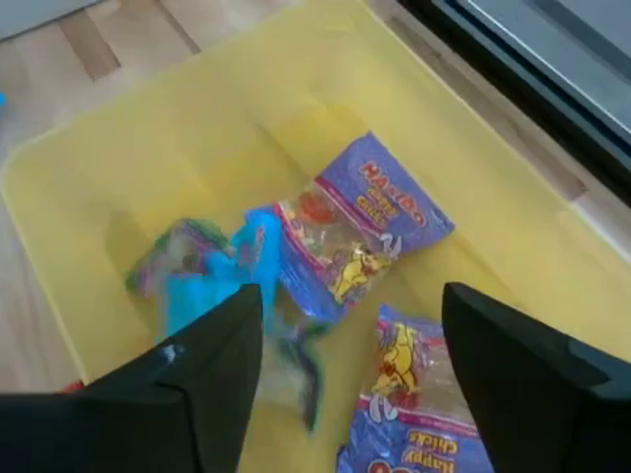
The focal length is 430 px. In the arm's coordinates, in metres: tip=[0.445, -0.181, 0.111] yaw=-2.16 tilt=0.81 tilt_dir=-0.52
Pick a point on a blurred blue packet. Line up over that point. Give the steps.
Blurred blue packet: pixel (208, 284)
Spot straight below the gripper: (362, 369)
Error right in the picture: about -0.068 m
Error up in the picture: about 0.033 m
Picture right, in the arm's axes = (cos(yaw), sin(yaw)) = (cos(-2.16), sin(-2.16)) = (-0.556, -0.831)
Picture up, in the arm's axes = (-sin(yaw), cos(yaw)) = (0.831, -0.556)
Move = error right * picture right + error up * picture up = -0.068 * (-0.556, -0.831) + 0.033 * (0.831, -0.556) = (0.065, 0.038) m
New position = tip + move = (0.445, -0.181) + (0.065, 0.038) = (0.510, -0.143) m
Length of the move = sqrt(0.065^2 + 0.038^2) = 0.075 m
Already lined up (within 0.02 m)? 0.075 >= 0.02, so no
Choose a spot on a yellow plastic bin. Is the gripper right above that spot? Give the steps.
Yellow plastic bin: pixel (62, 197)
Spot straight below the gripper: (362, 369)
Error right in the picture: about -0.137 m
Error up in the picture: about 0.071 m
Picture right, in the arm's axes = (cos(yaw), sin(yaw)) = (cos(-2.16), sin(-2.16)) = (-0.556, -0.831)
Picture up, in the arm's axes = (-sin(yaw), cos(yaw)) = (0.831, -0.556)
Move = error right * picture right + error up * picture up = -0.137 * (-0.556, -0.831) + 0.071 * (0.831, -0.556) = (0.135, 0.074) m
New position = tip + move = (0.445, -0.181) + (0.135, 0.074) = (0.580, -0.107) m
Length of the move = sqrt(0.135^2 + 0.074^2) = 0.154 m
Lined up (within 0.02 m)? 0.154 >= 0.02, so no
